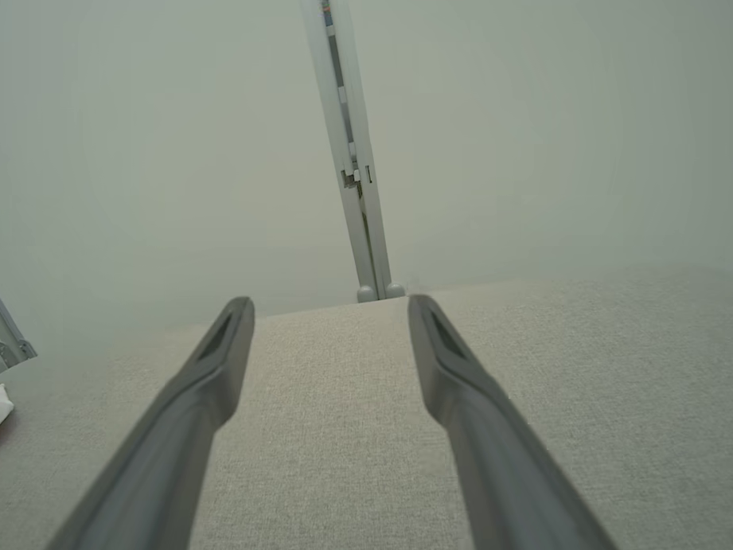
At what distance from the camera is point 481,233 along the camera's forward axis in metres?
0.84

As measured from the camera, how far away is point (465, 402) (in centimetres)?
7.9

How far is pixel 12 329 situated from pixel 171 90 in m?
0.81

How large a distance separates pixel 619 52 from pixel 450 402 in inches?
33.09

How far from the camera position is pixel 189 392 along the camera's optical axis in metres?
0.07

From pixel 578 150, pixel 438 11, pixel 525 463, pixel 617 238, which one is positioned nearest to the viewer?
pixel 525 463

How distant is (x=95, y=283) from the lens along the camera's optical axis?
2.997 ft

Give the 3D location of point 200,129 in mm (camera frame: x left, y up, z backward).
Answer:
(337, 299, -768)

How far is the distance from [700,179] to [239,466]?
3.001 feet

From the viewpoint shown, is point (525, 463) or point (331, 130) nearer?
point (525, 463)

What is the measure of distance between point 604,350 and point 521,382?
8.8cm

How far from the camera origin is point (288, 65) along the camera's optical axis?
723 millimetres

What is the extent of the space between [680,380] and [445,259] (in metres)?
0.55

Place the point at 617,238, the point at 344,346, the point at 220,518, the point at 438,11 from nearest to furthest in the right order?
the point at 220,518, the point at 344,346, the point at 438,11, the point at 617,238

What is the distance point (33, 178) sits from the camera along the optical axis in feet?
2.65

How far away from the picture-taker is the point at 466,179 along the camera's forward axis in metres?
0.79

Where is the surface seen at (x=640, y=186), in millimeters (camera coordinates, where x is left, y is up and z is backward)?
(-508, 165, -787)

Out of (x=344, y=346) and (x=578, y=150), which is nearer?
(x=344, y=346)

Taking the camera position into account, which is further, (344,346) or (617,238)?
(617,238)

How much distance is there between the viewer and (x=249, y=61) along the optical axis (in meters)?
0.72

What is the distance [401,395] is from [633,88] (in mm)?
709

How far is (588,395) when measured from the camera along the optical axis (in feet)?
1.07

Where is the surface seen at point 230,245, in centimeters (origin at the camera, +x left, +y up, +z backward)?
(31.0, 6.7, -86.8)
